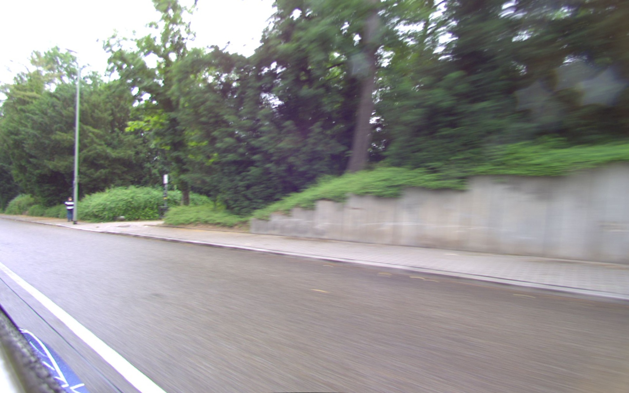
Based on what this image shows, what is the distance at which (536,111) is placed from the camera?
7.83 meters

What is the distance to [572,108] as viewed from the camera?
6879 millimetres

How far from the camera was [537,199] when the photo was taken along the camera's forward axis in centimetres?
645

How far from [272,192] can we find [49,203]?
2948cm

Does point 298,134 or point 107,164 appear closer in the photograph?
point 298,134

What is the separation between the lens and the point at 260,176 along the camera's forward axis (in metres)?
12.0

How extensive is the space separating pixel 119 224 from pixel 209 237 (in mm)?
11002

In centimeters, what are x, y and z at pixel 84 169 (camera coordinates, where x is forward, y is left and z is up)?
(2385, 1641, 181)

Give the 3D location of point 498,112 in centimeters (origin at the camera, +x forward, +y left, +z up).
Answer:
(714, -413, 177)

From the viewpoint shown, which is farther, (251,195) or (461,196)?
(251,195)

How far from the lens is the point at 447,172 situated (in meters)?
7.54

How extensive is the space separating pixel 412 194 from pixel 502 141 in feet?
7.30

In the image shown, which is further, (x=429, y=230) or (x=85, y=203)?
(x=85, y=203)

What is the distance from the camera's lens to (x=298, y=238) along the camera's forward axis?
33.6 feet

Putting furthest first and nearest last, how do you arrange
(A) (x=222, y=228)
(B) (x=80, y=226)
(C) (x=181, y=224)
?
(B) (x=80, y=226), (C) (x=181, y=224), (A) (x=222, y=228)

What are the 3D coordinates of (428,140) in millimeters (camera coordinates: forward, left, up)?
(7739, -2819, 1250)

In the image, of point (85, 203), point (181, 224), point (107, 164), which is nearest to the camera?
point (181, 224)

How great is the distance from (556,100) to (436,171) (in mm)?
2639

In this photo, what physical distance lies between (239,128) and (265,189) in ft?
7.64

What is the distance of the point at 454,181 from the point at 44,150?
29.9 m

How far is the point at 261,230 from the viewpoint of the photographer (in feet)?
37.7

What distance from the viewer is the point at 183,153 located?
17.2m

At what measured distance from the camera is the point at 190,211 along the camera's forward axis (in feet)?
54.1
